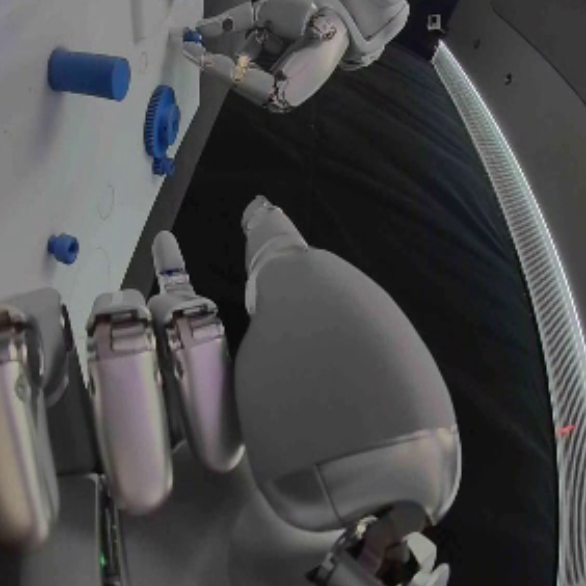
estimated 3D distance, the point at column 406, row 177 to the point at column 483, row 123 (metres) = 1.24
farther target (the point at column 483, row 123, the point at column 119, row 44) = point at column 483, row 123
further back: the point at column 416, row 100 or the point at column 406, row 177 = point at column 416, row 100
